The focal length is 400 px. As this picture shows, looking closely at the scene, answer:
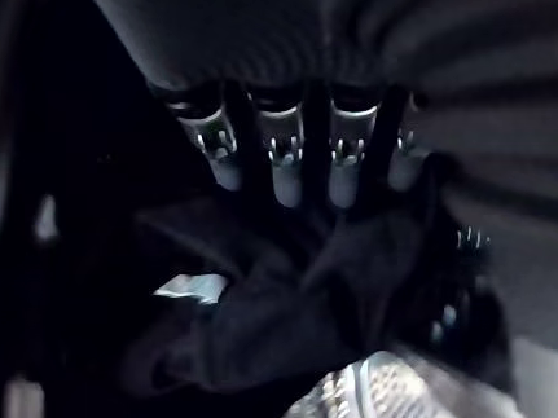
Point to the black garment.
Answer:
(277,300)

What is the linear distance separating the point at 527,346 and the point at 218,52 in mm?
68

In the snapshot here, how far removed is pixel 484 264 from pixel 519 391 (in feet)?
0.18

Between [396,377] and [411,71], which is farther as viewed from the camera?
[396,377]

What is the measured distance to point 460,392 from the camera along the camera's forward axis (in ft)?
0.28

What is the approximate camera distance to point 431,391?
8.9cm

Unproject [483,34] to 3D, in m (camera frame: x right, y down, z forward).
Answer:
(0.022, -0.019, 0.044)

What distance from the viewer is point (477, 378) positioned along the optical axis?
102 mm

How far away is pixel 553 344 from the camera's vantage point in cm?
5.9

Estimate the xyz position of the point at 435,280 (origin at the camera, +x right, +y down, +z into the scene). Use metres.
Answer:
(0.050, 0.023, 0.124)

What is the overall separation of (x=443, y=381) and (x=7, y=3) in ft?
0.40

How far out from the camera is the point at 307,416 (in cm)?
9.4

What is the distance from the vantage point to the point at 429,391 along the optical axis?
3.51 inches

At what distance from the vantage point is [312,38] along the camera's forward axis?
2.25 inches

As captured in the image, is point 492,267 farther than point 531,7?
Yes

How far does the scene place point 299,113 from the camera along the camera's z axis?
0.351ft

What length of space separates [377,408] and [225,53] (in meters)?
0.08

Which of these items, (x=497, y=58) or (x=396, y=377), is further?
(x=396, y=377)
